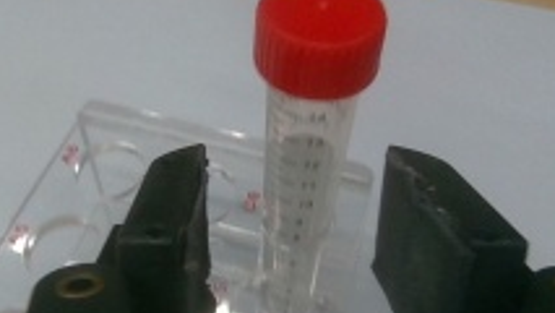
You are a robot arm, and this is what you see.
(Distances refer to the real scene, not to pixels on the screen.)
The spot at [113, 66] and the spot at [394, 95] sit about 5.1 inches from each other.
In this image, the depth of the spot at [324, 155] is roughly 4.1 inches.
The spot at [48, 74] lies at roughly 10.1 inches from the camera.
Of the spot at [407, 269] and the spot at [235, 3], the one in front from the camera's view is the spot at [407, 269].
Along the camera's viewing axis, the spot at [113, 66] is 10.3 inches out.
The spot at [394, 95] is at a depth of 10.3 inches.
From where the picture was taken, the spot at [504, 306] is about 2.9 inches away.
